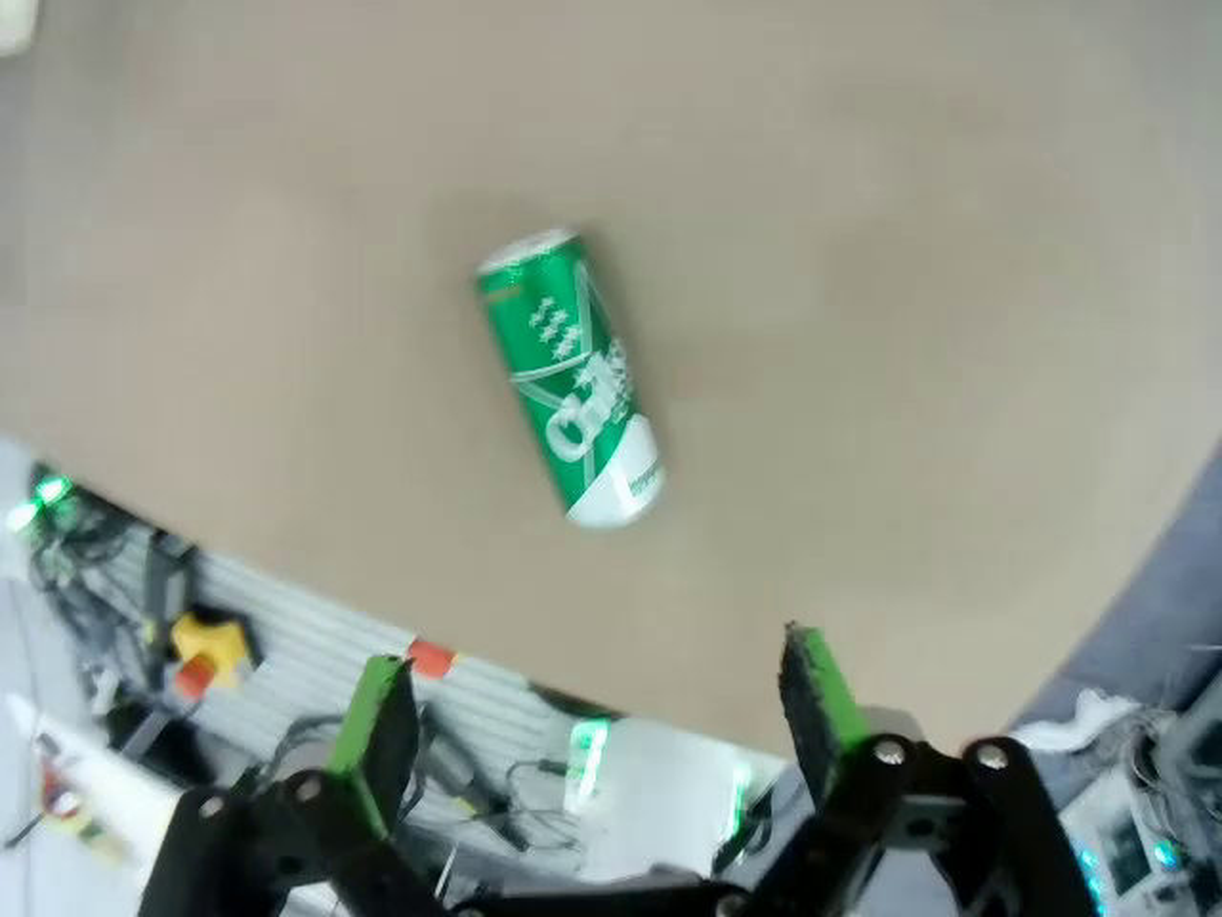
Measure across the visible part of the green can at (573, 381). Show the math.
Actual span ≈ 5.1 cm
Edges: (520, 402), (627, 361)
Span in the image = sqrt((627 - 520)^2 + (402 - 361)^2) = 115 px
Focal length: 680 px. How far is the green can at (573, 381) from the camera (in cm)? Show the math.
Distance = focal length * actual span / span in the image = 680 * 5.1 / 115 = 30.2 cm
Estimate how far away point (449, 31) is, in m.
0.262
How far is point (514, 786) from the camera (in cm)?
70.6
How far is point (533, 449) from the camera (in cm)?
35.9
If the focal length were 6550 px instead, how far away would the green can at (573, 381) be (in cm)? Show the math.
Distance = focal length * actual span / span in the image = 6550 * 5.1 / 115 = 290.5 cm
